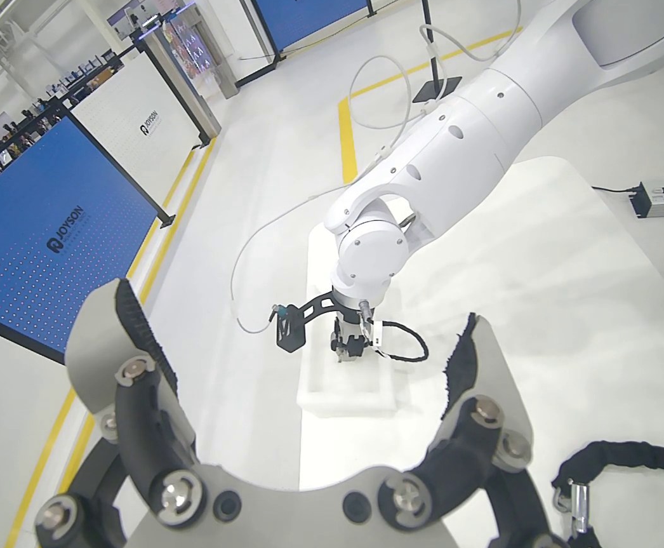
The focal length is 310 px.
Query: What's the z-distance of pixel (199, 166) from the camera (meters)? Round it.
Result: That's 3.27 m.
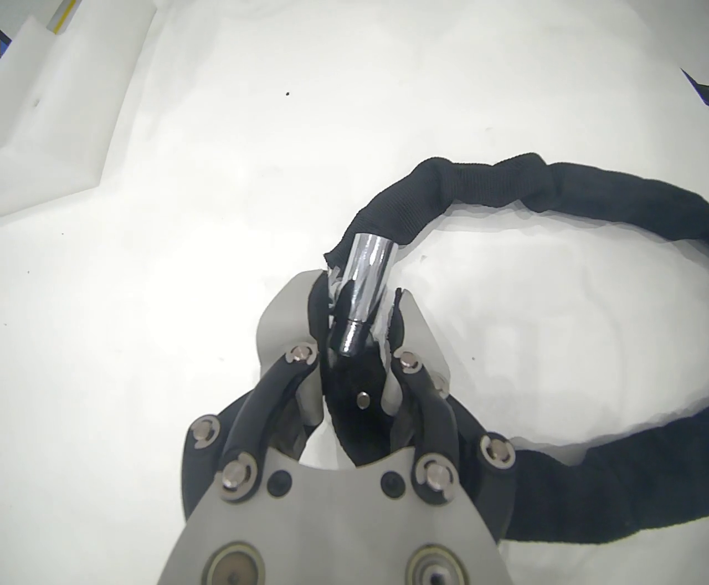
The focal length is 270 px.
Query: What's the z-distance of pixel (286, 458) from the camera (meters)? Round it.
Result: That's 0.06 m.
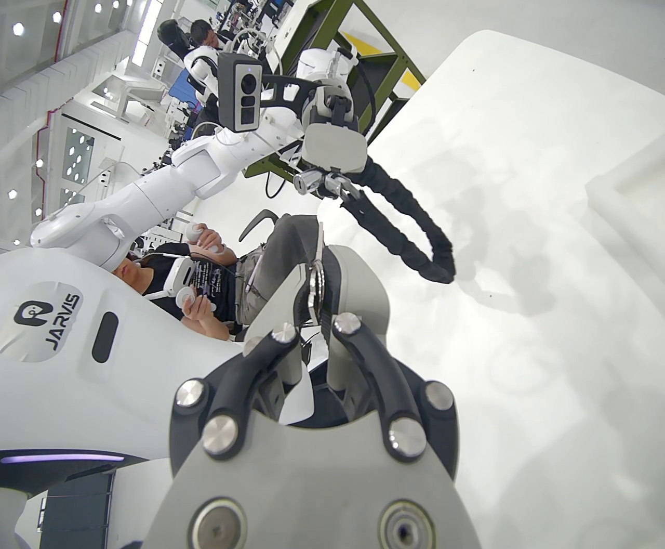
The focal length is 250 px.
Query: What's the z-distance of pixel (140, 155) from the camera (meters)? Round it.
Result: That's 4.90 m.
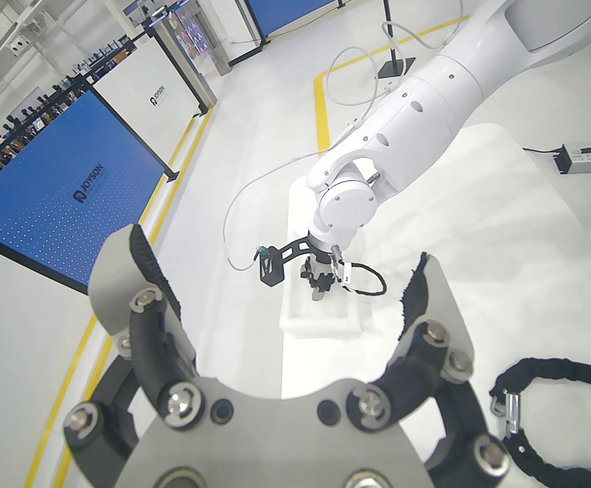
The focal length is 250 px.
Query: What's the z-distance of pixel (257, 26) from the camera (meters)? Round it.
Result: That's 4.13 m.
